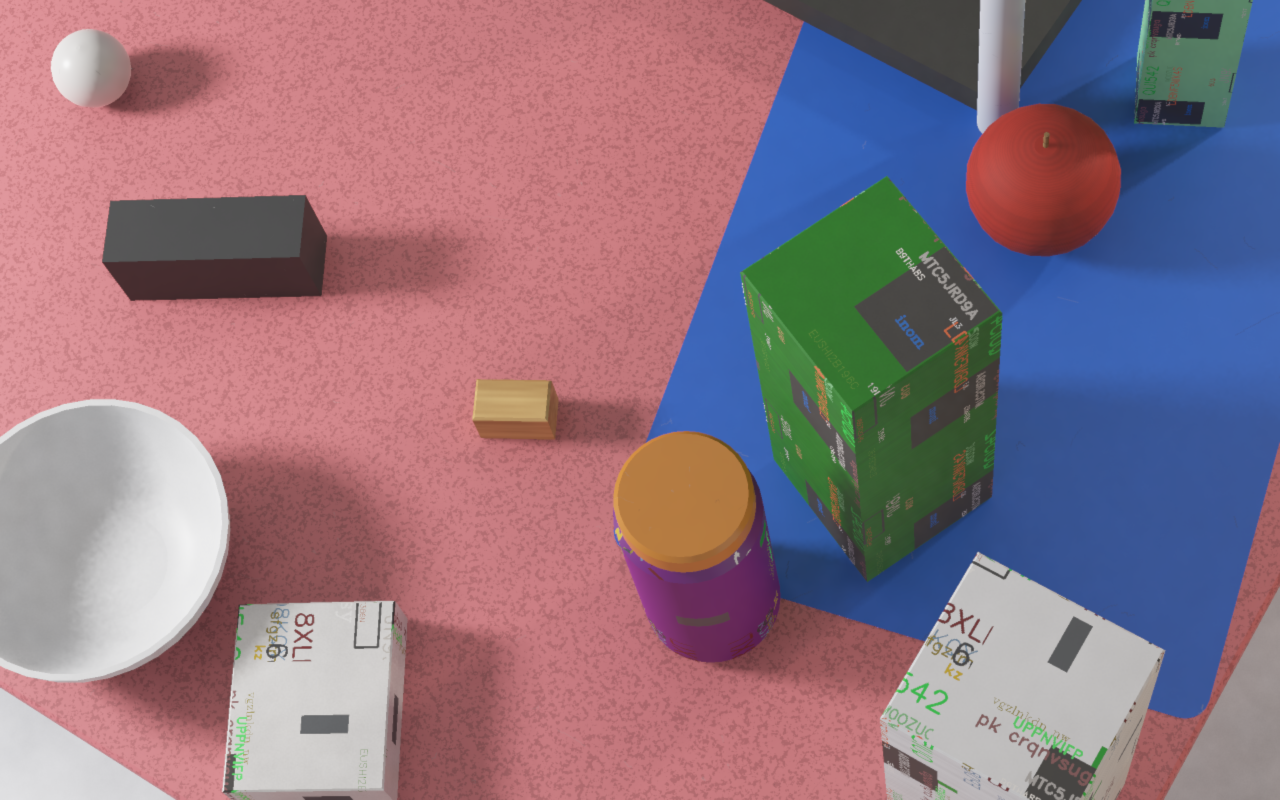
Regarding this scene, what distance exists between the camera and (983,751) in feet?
2.64

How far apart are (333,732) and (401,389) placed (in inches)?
7.05

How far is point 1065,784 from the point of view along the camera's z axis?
0.80 m

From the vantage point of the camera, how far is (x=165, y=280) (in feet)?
3.69

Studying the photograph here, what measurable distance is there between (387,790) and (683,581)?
0.594ft

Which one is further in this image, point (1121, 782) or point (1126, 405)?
point (1126, 405)

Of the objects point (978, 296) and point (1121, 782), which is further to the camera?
point (1121, 782)

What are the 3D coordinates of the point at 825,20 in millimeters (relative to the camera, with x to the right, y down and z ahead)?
(92, -189, 1148)

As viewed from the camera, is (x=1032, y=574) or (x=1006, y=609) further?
(x=1032, y=574)

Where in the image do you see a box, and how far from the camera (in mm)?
[316,702], 1023 mm

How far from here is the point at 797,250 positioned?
891 millimetres

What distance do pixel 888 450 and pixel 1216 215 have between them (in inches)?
10.63

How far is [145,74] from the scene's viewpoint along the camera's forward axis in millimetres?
1198

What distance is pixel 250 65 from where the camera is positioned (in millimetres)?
1193

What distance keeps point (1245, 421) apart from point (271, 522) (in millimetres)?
455

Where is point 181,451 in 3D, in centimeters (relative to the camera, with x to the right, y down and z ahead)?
(-21.5, 2.4, 107.8)

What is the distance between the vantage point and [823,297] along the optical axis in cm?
88.2

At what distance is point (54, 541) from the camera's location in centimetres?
109.5
